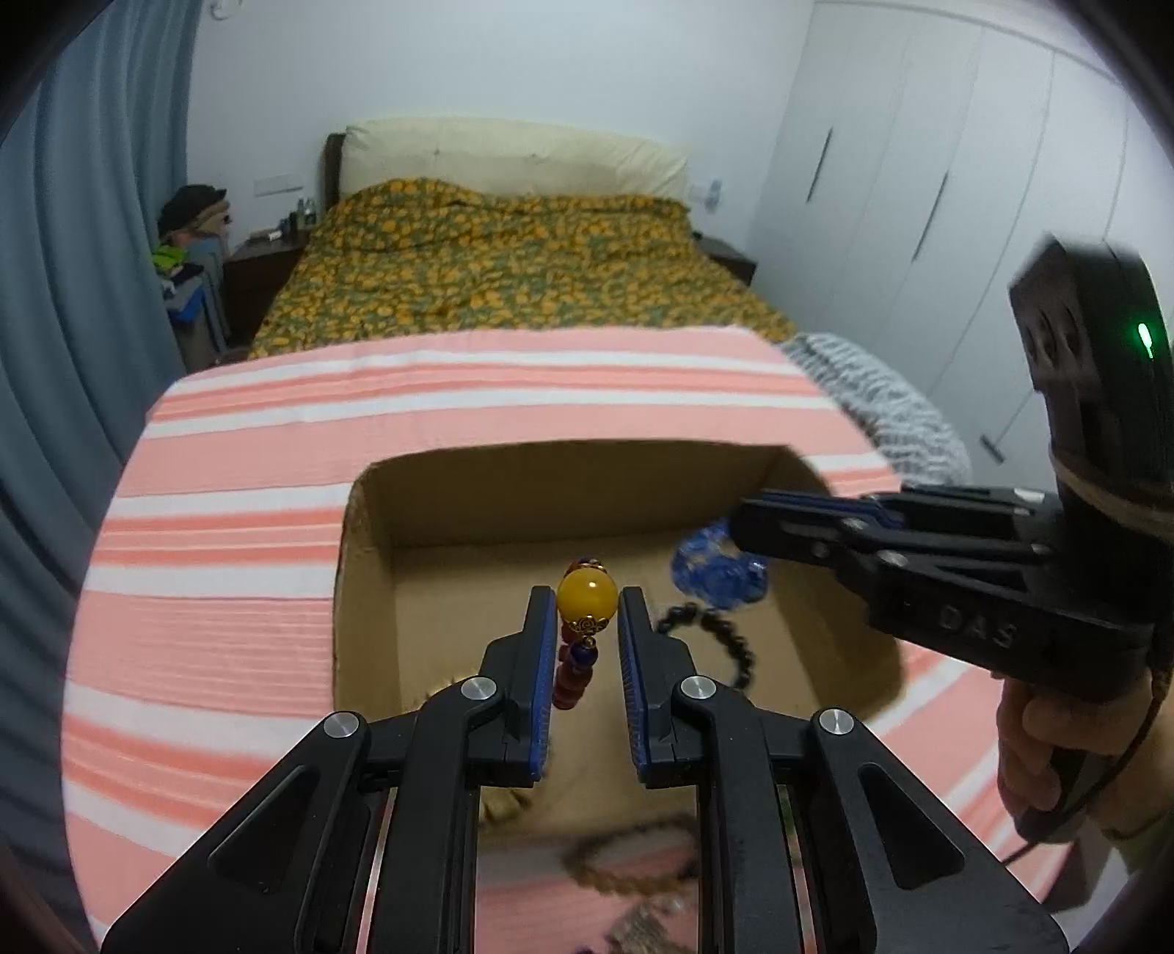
Query: Using depth, how far is the striped cloth at column 266, row 475 from the yellow bead at column 585, row 594? A rough figure will do.
Result: 34 centimeters
Query: I'd like to know which is nearer the camera: the cardboard box or the yellow bead.
Result: the yellow bead
Query: From the camera, how far is the striped cloth? A rough figure will do.
Result: 32 centimeters
